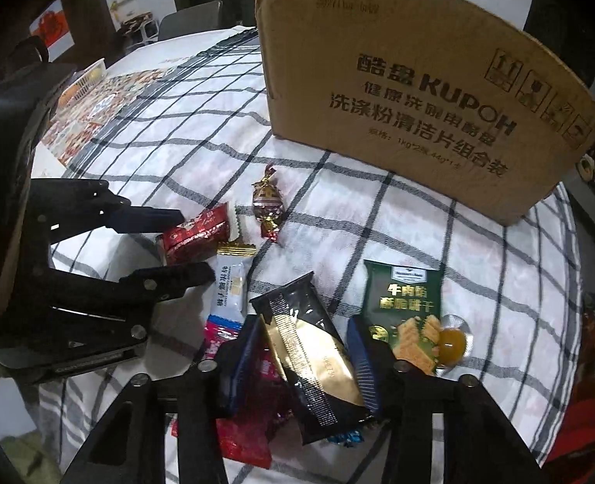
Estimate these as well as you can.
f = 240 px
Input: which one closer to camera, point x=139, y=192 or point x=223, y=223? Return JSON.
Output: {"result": "point x=223, y=223"}
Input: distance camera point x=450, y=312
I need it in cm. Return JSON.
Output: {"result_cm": 13.1}
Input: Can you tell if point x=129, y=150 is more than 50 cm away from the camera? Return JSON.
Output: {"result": false}
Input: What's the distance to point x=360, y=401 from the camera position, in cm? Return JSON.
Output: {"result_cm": 8.7}
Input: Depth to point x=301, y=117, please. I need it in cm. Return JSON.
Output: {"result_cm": 17.0}
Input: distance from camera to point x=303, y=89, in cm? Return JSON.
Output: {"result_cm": 14.3}
